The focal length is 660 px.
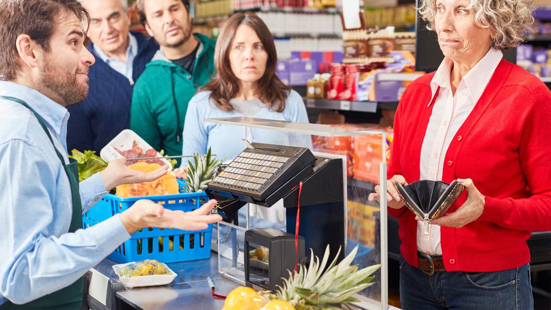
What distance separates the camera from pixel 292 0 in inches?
300

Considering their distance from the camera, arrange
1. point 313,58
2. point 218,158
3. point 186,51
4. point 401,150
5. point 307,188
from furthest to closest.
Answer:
point 313,58 → point 186,51 → point 218,158 → point 401,150 → point 307,188

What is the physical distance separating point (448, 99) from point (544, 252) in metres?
1.75

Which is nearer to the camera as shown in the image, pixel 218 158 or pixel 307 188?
pixel 307 188

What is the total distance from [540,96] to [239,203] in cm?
98

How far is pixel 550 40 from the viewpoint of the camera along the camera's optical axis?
8.33 m

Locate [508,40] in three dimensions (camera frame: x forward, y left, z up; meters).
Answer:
(2.18, -0.76, 0.37)

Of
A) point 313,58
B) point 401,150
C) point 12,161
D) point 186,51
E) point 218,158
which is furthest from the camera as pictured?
point 313,58

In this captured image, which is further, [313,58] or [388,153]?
[313,58]

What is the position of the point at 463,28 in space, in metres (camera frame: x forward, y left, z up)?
(2.13, -0.60, 0.40)

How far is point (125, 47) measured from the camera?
4.25 meters

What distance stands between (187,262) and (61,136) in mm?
875

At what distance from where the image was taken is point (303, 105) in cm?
360

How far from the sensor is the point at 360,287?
5.33 ft

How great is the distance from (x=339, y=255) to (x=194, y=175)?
85 cm

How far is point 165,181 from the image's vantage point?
8.36 feet

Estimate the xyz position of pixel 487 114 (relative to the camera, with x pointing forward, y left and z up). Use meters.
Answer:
(2.10, -0.66, 0.13)

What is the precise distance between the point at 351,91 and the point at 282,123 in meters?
2.37

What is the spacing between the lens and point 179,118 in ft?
13.0

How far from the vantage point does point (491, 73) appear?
216 cm

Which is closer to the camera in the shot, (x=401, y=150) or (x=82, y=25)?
(x=82, y=25)

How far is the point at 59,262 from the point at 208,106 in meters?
1.97

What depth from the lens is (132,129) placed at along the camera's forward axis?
396 cm
